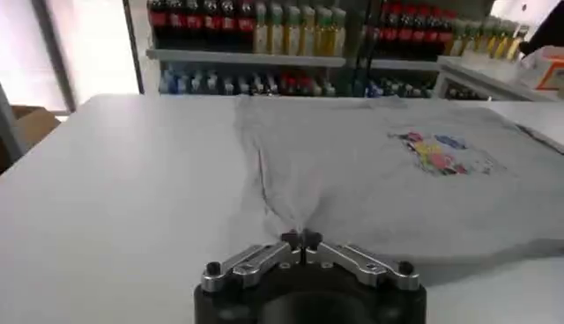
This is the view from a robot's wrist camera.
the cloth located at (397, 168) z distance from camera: 43 cm
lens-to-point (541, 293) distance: 26 cm
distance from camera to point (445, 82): 133 cm
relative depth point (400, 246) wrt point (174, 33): -95 cm
